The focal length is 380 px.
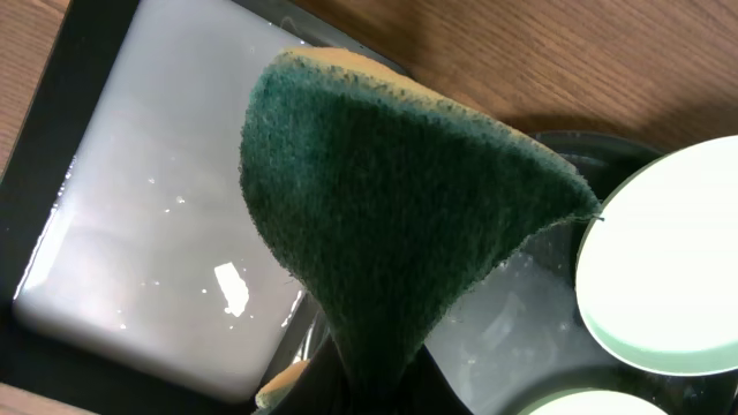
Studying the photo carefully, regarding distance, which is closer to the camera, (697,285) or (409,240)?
(409,240)

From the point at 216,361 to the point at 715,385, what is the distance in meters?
0.413

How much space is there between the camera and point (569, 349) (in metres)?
0.300

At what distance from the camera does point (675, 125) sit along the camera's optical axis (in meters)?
0.279

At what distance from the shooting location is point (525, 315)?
0.949 feet

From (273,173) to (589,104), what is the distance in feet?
0.906

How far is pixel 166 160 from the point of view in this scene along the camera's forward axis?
0.242 m

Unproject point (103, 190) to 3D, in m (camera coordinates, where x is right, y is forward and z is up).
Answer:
(-0.174, 0.241, 0.011)

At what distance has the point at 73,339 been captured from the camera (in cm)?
25.5

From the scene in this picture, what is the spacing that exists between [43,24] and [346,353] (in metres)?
0.280

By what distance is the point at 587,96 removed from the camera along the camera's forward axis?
0.267m

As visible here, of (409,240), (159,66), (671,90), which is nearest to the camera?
(409,240)

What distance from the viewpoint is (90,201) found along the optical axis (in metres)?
0.241

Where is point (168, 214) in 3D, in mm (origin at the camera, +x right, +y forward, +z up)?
(-135, 248, -5)

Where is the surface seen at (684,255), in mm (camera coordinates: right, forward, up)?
(244, 288, -37)

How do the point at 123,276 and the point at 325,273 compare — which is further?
the point at 123,276

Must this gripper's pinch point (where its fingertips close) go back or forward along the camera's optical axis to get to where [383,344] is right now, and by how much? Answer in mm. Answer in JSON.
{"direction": "back", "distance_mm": 27}

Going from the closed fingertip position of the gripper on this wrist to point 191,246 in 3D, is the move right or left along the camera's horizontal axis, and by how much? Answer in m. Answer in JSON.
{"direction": "left", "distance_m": 0.121}

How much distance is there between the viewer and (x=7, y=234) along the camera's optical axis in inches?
8.65

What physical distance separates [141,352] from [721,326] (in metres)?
0.451

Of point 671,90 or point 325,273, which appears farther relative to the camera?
point 671,90

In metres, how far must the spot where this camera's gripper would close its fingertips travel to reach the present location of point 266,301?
0.188

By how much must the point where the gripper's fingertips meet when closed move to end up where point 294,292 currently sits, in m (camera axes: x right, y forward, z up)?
(-0.053, 0.171, -0.026)

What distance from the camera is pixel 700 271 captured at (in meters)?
0.293

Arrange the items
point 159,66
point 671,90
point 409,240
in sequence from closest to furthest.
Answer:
1. point 409,240
2. point 159,66
3. point 671,90

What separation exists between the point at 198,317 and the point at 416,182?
0.251 metres
